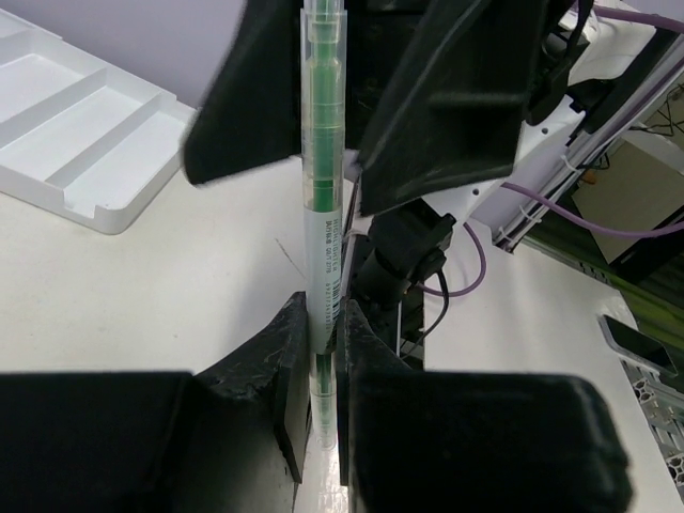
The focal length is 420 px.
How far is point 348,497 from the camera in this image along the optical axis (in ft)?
0.09

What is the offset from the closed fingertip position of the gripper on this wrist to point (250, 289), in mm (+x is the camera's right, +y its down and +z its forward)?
(-97, 16, 324)

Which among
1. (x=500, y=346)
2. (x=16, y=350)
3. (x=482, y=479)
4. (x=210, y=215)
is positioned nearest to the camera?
(x=482, y=479)

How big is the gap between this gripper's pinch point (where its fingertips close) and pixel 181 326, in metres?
0.30

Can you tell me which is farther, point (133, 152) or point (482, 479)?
point (133, 152)

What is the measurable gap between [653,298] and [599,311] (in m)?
2.81

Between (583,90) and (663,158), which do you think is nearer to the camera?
(583,90)

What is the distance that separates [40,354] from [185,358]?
113 millimetres

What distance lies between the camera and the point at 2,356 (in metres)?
0.33

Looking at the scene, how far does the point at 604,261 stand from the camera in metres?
3.12

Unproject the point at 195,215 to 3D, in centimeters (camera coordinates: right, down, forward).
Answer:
(-18.0, -5.5, 51.4)

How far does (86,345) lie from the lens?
357 millimetres

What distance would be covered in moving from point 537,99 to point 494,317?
42.8 centimetres

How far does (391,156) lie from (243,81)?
54mm

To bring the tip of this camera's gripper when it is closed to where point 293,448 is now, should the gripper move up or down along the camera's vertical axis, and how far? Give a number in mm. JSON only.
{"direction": "down", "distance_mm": 18}

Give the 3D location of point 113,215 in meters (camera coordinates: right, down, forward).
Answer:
(-0.234, -0.046, 0.428)

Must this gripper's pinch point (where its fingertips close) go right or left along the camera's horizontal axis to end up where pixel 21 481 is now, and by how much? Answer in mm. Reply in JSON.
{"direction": "left", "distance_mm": 16}

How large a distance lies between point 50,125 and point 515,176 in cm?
68.4

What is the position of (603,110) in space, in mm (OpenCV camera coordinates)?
(276, -158, 438)

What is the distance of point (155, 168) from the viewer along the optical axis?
21.21 inches

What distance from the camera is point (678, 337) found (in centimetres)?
272.8

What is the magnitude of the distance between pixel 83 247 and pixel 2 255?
0.07m

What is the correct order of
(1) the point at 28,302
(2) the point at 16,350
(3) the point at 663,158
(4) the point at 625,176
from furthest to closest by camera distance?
1. (4) the point at 625,176
2. (3) the point at 663,158
3. (1) the point at 28,302
4. (2) the point at 16,350

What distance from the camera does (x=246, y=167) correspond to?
0.13 meters

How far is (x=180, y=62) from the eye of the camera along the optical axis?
66.2cm

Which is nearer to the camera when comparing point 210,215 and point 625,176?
point 210,215

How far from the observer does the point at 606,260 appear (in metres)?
3.15
